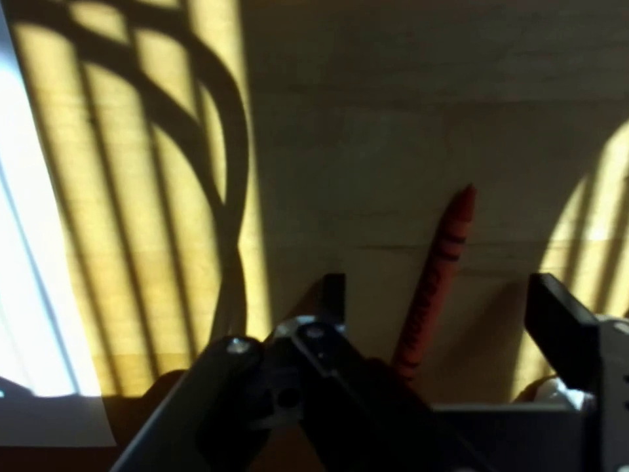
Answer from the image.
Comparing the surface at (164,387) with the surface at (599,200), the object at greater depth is the surface at (164,387).
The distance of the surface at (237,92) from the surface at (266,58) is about 13 millimetres.
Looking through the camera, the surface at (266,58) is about 138 millimetres away.
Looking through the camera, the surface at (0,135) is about 149 millimetres away.
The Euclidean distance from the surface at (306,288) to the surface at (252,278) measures 19 millimetres.
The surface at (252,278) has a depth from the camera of 168 millimetres.
